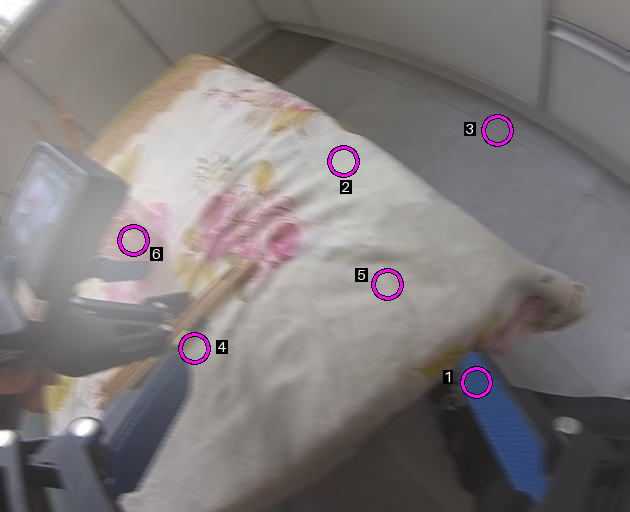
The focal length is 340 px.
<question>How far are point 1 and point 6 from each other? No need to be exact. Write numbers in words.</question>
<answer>Thirty-eight centimetres.</answer>
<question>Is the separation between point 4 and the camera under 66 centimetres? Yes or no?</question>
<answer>Yes.</answer>
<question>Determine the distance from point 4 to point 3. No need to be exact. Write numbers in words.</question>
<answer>Sixty-nine centimetres.</answer>
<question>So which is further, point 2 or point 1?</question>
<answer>Point 2.</answer>
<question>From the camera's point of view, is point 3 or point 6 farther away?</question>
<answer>Point 3.</answer>
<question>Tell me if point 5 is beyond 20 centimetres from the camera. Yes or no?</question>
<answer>Yes.</answer>
